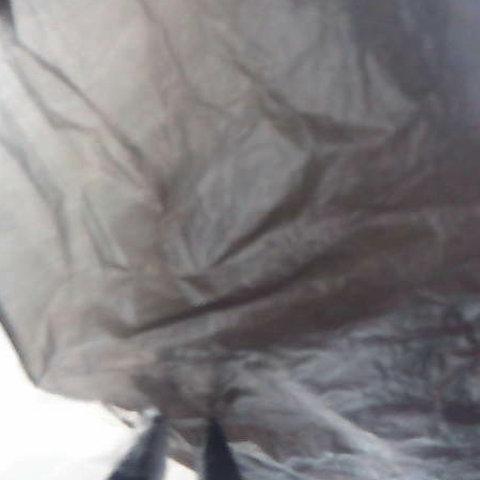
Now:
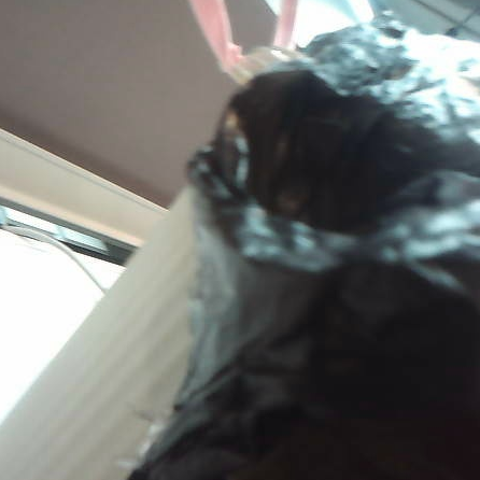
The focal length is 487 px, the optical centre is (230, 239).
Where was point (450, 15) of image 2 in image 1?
out of view
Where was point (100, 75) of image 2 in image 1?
out of view
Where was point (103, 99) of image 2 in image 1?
out of view
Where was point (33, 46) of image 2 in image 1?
out of view
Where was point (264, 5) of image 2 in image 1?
out of view
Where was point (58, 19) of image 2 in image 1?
out of view
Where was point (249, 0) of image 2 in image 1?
out of view
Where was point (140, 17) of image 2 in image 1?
out of view
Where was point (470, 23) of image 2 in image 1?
out of view
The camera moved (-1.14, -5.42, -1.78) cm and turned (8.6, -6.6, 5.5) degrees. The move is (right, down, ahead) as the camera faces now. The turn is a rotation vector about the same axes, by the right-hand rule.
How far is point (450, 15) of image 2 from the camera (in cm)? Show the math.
In image 1: out of view, so can't triangulate
Estimated depth: about 475.0 cm
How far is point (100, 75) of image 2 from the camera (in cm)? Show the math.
In image 1: out of view, so can't triangulate
Estimated depth: about 55.5 cm
